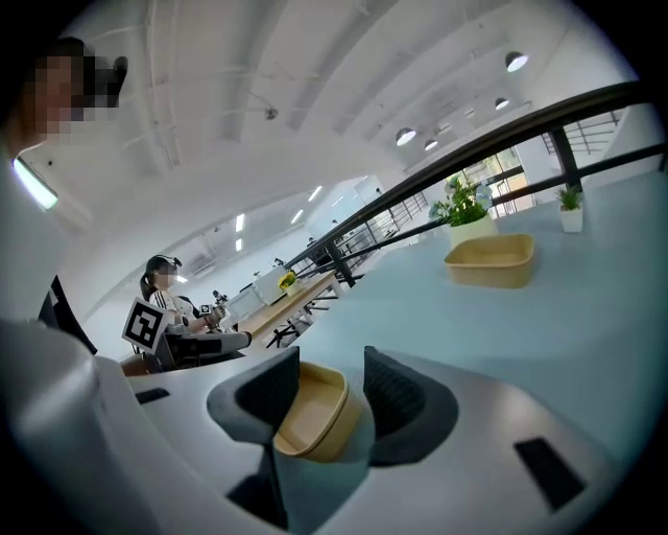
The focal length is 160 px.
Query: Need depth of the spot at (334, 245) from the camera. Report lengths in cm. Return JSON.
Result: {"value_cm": 125.5}
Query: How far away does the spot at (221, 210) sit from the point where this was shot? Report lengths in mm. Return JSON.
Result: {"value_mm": 2029}
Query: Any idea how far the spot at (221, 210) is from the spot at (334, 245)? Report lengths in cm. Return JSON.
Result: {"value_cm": 199.6}
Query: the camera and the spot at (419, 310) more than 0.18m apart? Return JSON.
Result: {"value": true}
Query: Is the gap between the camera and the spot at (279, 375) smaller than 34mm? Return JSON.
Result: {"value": false}
